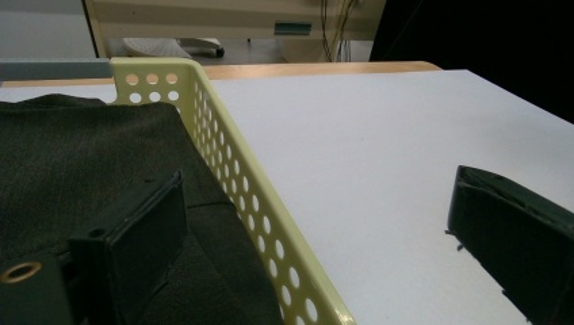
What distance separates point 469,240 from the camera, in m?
0.085 m.

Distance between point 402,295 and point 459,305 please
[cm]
4.1 cm.

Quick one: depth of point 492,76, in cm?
129.0 cm.

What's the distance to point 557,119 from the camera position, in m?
0.498 m.

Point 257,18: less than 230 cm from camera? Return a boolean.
True

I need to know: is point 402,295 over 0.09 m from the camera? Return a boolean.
True

